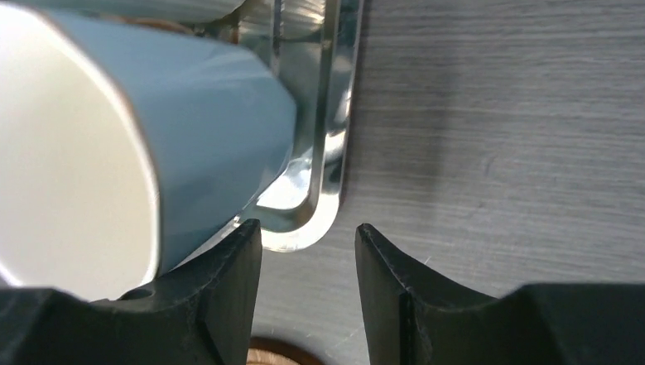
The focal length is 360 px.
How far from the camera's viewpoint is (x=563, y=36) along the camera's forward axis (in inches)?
5.44

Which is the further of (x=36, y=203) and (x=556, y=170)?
(x=556, y=170)

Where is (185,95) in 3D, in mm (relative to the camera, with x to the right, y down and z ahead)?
(-37, -23, 96)

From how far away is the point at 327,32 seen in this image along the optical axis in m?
0.16

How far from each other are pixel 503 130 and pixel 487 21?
4.5 centimetres

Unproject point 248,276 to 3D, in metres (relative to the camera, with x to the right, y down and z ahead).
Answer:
(-0.025, 0.031, 0.118)

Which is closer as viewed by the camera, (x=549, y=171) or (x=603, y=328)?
(x=603, y=328)

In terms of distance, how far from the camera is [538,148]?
0.500ft

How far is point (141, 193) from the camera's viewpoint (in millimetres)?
83

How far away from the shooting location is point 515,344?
0.04m

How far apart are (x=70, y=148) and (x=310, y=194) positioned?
120mm

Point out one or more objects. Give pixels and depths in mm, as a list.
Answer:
- light blue cup [209, 125]: 102 mm

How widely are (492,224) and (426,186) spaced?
3.5 centimetres

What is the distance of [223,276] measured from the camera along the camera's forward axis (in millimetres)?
89

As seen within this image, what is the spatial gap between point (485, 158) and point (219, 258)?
0.12 metres

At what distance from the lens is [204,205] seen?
10.3 centimetres

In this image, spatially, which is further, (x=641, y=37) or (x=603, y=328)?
(x=641, y=37)

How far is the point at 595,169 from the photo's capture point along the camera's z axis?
0.486ft
